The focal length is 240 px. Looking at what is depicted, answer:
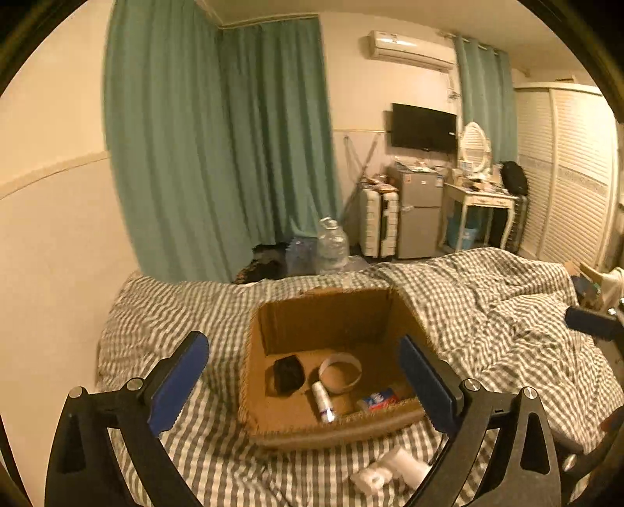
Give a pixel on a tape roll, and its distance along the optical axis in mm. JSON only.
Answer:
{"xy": [340, 373], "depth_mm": 444}

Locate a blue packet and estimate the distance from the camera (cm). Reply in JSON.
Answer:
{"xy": [377, 400], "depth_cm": 32.9}

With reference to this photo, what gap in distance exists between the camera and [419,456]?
0.27 metres

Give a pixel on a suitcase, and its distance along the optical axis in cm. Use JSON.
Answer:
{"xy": [378, 222], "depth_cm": 191.9}

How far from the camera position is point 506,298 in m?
0.53

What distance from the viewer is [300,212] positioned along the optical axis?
7.308 feet

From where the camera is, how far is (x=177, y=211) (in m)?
1.15

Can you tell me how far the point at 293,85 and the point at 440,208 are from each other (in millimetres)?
1767

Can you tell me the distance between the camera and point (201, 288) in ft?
2.36

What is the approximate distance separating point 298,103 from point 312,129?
298 millimetres

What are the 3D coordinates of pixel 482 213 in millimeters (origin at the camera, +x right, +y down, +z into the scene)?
(2041, -612, 2115)

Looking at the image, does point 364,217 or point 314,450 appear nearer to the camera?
point 314,450

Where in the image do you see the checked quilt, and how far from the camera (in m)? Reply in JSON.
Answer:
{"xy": [488, 312], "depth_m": 0.505}

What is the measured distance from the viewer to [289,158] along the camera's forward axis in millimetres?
2033

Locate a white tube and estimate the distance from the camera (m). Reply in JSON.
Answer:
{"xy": [324, 402], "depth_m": 0.378}

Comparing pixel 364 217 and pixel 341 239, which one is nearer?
pixel 341 239

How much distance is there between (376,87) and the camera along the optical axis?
5.631ft

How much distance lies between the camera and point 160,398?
0.06 metres

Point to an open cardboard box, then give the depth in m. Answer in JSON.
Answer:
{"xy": [273, 423], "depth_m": 0.358}

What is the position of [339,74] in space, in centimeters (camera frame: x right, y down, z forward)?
(34.5, -180.0, 168.8)

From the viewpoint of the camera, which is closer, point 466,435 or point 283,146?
point 466,435

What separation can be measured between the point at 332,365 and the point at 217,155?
1.77 m

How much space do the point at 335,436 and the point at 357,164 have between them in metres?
2.25
